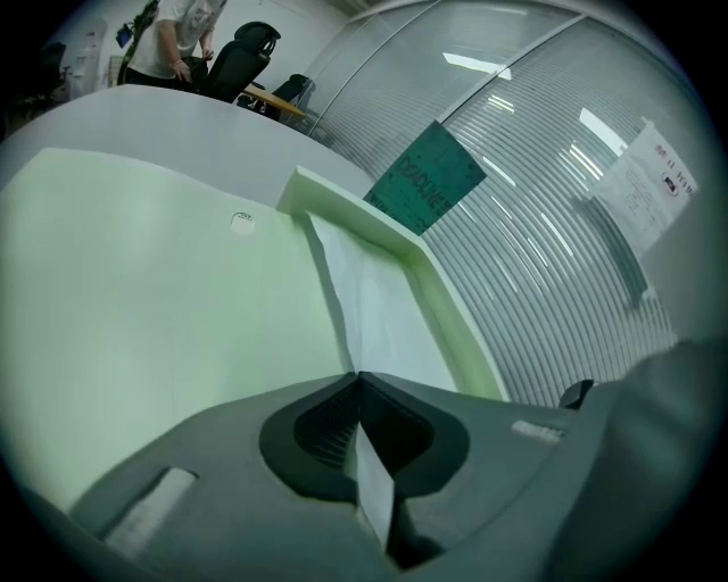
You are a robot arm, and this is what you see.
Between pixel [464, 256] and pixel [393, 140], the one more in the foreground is pixel [464, 256].
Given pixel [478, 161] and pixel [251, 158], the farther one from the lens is pixel [478, 161].
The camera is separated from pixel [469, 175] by 287mm.
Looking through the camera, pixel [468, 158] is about 265mm away.
